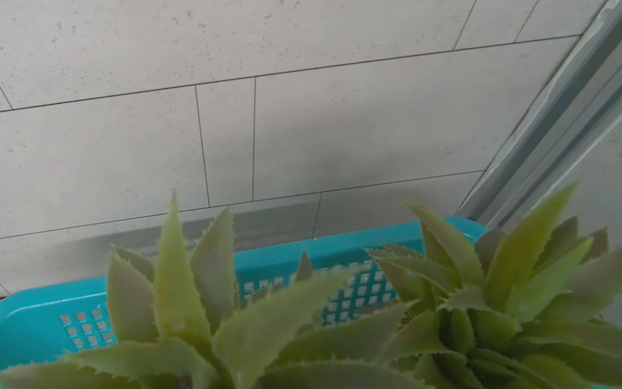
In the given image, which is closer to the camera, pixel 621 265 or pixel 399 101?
pixel 621 265

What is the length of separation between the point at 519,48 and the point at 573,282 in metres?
0.164

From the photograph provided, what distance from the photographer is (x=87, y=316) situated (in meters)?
0.252

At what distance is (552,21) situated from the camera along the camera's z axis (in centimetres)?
27.0

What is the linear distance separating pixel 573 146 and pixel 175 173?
0.283m

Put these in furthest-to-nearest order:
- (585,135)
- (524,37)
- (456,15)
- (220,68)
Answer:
(585,135)
(524,37)
(456,15)
(220,68)

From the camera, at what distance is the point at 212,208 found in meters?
0.320

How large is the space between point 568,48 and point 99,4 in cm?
28.8

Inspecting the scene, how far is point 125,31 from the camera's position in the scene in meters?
0.185

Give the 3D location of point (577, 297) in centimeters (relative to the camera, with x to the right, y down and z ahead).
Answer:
(9.1, 3.3, 16.9)

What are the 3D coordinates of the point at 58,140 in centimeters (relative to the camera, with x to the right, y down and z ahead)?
(-16.3, -3.2, 21.9)

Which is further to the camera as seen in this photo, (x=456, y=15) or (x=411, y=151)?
(x=411, y=151)

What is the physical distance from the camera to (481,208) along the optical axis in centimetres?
39.5

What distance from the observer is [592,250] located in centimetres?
18.6

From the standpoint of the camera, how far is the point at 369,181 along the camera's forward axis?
0.354 metres

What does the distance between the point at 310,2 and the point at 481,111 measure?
0.166 m

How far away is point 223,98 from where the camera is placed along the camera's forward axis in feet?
0.787

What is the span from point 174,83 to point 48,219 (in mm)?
159

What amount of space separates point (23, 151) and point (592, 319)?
29.6cm

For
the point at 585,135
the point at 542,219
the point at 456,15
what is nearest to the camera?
the point at 542,219

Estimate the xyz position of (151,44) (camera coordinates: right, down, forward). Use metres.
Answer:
(-0.088, -0.077, 0.195)

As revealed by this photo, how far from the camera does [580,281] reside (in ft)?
0.559
